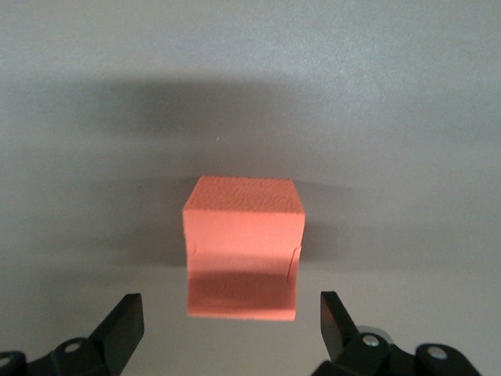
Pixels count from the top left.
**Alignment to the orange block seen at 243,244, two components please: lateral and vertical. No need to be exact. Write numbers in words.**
one centimetre right; three centimetres up

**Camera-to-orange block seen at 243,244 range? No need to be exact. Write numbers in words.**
sixteen centimetres

